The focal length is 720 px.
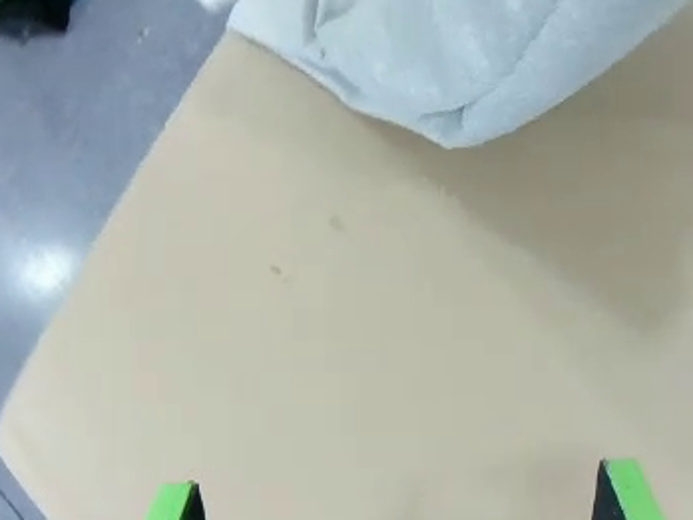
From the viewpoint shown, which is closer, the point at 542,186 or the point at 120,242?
the point at 542,186

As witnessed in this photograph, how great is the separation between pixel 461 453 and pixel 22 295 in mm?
1675

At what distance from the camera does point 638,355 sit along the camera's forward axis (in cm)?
42.1

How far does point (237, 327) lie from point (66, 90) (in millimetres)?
1594

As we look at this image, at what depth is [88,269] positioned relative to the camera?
23.85 inches

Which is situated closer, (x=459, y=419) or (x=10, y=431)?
(x=459, y=419)

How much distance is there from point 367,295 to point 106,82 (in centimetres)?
155.3

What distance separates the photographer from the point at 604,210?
44.1cm

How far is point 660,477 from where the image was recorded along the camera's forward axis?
1.323 ft

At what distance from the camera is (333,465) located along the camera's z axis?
49.1 cm

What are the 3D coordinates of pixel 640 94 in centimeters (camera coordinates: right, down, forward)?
(19.4, -10.8, 44.0)

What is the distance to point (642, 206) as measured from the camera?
0.432 metres

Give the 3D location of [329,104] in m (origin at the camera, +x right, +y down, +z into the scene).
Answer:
(-0.012, -0.116, 0.530)

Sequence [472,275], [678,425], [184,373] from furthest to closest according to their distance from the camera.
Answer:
1. [184,373]
2. [472,275]
3. [678,425]

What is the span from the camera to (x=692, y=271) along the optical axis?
41.3 cm

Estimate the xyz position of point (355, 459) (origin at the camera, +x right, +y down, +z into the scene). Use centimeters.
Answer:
(0.7, 13.8, 48.6)

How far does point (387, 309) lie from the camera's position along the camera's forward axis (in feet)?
1.613

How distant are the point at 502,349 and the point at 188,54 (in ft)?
4.822

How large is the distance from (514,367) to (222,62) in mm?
338

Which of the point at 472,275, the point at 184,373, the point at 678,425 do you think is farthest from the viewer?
the point at 184,373

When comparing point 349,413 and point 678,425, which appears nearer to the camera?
point 678,425

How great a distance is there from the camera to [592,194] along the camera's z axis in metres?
0.445

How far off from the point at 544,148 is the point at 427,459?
8.66 inches
